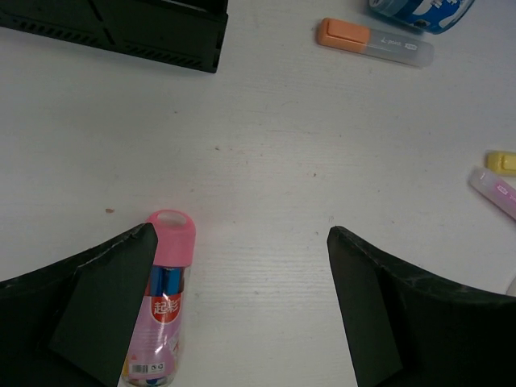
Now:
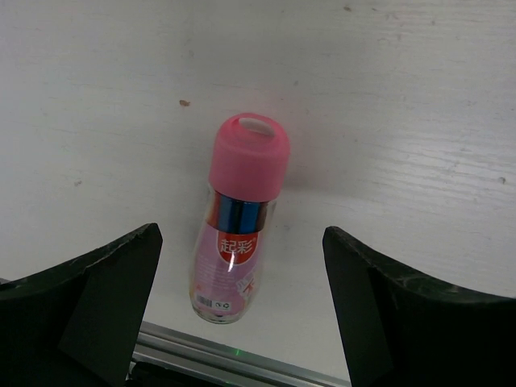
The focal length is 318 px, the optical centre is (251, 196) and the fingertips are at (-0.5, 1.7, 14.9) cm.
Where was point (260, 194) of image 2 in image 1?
[182, 260]
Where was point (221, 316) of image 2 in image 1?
[156, 380]
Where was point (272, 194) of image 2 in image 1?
[189, 260]
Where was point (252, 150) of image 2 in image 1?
[174, 229]
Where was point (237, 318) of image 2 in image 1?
[170, 379]
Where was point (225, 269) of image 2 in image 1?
[158, 330]
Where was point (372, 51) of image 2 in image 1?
[234, 170]
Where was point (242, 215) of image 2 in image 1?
[169, 279]
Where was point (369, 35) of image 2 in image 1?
[231, 162]
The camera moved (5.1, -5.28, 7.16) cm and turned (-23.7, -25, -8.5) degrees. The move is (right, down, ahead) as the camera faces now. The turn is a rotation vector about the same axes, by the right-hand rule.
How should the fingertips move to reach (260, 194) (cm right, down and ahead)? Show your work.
Same point in image 1: (182, 260)
Lens distortion: small
Without the rotation = (182, 260) rotated by (23.7, 25, 8.5) degrees = (326, 124)
Disparity in y = 124 − 194 = -70 px
Pixels from centre = 124 − 196 = -72 px
Depth = (focal length × move down − pixels from centre × move ahead) / disparity = (318 × (-5.28) − (-72) × 7.16) / (-70) = (-1679.04 − (-515.52)) / (-70) = -1163.52 / (-70) = 16.6 cm
Right of the camera = (x − centre x) × depth / focal length = (260 − 251) × 16.6 / 318 = 0.5 cm
Down from the camera = (y − centre y) × depth / focal length = (194 − 196) × 16.6 / 318 = -0.1 cm
Offset = (right, down, depth) − fingertips = (0.5, -0.1, 16.6) − (-0.5, 1.7, 14.9) = (1.0, -1.8, 1.7) cm
Would the fingertips close on that exact spot? no
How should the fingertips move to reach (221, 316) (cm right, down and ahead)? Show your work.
Same point in image 1: (156, 380)
Lens distortion: small
Without the rotation = (156, 380) rotated by (23.7, 25, 8.5) degrees = (289, 223)
Disparity in y = 223 − 316 = -93 px
Pixels from centre = 223 − 196 = 27 px
Depth = (focal length × move down − pixels from centre × move ahead) / disparity = (318 × (-5.28) − 27 × 7.16) / (-93) = (-1679.04 − 193.32) / (-93) = -1872.36 / (-93) = 20.1 cm
Right of the camera = (x − centre x) × depth / focal length = (221 − 251) × 20.1 / 318 = -1.9 cm
Down from the camera = (y − centre y) × depth / focal length = (316 − 196) × 20.1 / 318 = 7.6 cm
Offset = (right, down, depth) − fingertips = (-1.9, 7.6, 20.1) − (-0.5, 1.7, 14.9) = (-1.4, 5.9, 5.2) cm
Would the fingertips close on that exact spot? no
